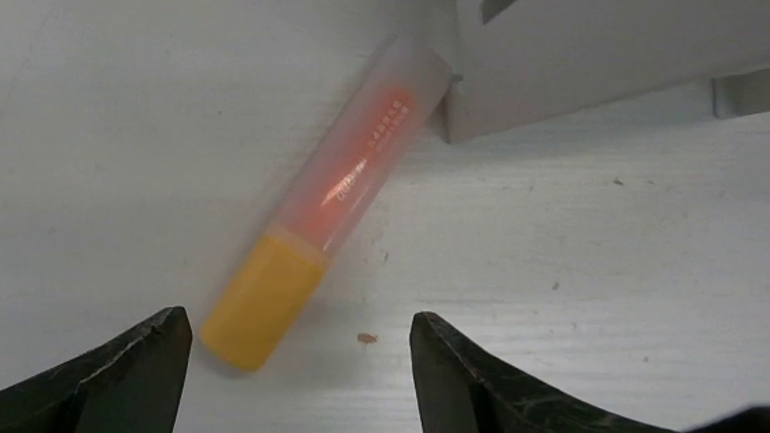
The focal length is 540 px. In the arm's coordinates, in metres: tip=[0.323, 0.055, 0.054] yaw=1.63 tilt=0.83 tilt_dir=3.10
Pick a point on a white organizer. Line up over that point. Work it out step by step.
White organizer: at (604, 21)
Where the gripper would land: (293, 311)
Error right in the picture: about 0.054 m
Error up in the picture: about 0.065 m
Picture right, in the arm's axes = (cos(yaw), sin(yaw)) = (cos(1.63), sin(1.63)) = (-0.059, 0.998)
Picture up, in the arm's axes = (-sin(yaw), cos(yaw)) = (-0.998, -0.059)
Move = error right * picture right + error up * picture up = 0.054 * (-0.059, 0.998) + 0.065 * (-0.998, -0.059) = (-0.068, 0.050) m
New position = tip + move = (0.323, 0.055) + (-0.068, 0.050) = (0.255, 0.105) m
Length of the move = sqrt((-0.068)^2 + 0.050^2) = 0.084 m
Lined up to begin with (within 0.02 m)? 0.084 >= 0.02, so no
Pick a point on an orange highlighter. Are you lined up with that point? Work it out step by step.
Orange highlighter: at (325, 209)
Where the gripper would land: (293, 311)
Error right in the picture: about 0.011 m
Error up in the picture: about 0.032 m
Picture right, in the arm's axes = (cos(yaw), sin(yaw)) = (cos(1.63), sin(1.63)) = (-0.059, 0.998)
Picture up, in the arm's axes = (-sin(yaw), cos(yaw)) = (-0.998, -0.059)
Move = error right * picture right + error up * picture up = 0.011 * (-0.059, 0.998) + 0.032 * (-0.998, -0.059) = (-0.033, 0.009) m
New position = tip + move = (0.323, 0.055) + (-0.033, 0.009) = (0.290, 0.064) m
Length of the move = sqrt((-0.033)^2 + 0.009^2) = 0.034 m
Lined up (within 0.02 m)? 0.034 >= 0.02, so no
